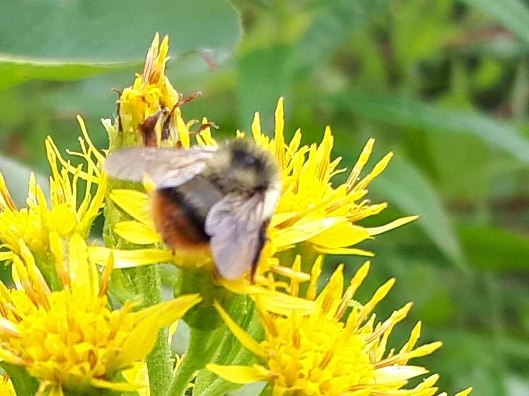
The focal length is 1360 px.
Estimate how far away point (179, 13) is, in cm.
13.7
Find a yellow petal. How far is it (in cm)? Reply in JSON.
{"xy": [129, 256], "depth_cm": 11.2}
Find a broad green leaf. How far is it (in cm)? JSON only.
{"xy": [59, 27], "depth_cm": 13.4}
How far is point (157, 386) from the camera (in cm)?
11.6
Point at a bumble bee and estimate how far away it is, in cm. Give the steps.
Pixel: (209, 198)
Edge pixels: (113, 153), (266, 226)
Size in the image = sqrt((266 - 113)**2 + (226 - 153)**2) = 170 px
Actual size ~ 1.5 cm
Depth = focal length * actual size / size in the image = 1360 * 1.5 / 170 = 12.0 cm
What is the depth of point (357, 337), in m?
0.120
